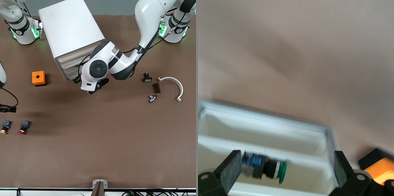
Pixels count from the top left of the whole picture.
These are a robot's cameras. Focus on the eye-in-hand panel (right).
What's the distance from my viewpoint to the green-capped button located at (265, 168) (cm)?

Roughly 26.2 centimeters.

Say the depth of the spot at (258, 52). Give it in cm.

Approximately 26.0 centimeters.

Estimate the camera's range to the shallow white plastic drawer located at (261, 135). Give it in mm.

I'd say 342 millimeters.

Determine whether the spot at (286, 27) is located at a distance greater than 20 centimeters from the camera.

yes

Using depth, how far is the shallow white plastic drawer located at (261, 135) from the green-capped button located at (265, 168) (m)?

Approximately 0.092 meters.

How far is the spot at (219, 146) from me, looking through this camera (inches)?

10.1 inches from the camera.

